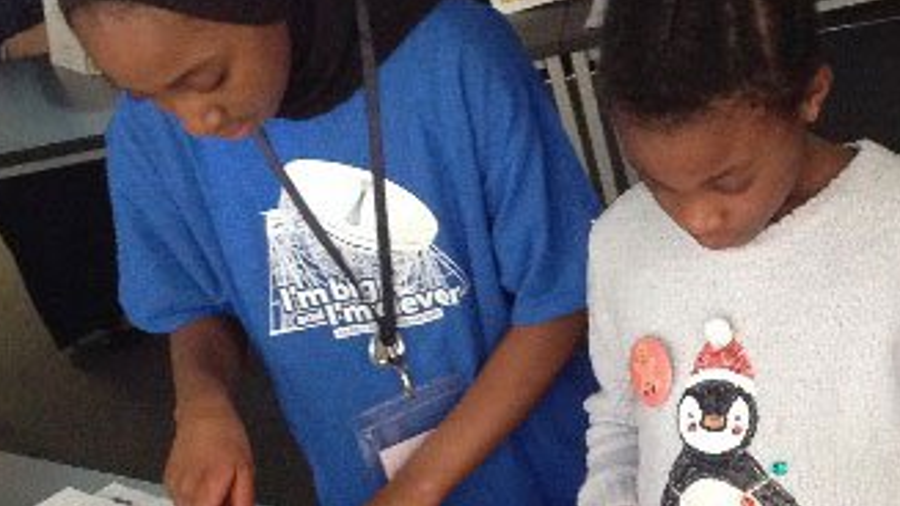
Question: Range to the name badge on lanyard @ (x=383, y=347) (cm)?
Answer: About 208.9cm

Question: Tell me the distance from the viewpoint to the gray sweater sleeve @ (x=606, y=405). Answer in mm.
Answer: About 2005mm

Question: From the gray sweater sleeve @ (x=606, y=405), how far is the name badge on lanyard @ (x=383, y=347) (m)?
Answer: About 0.207m

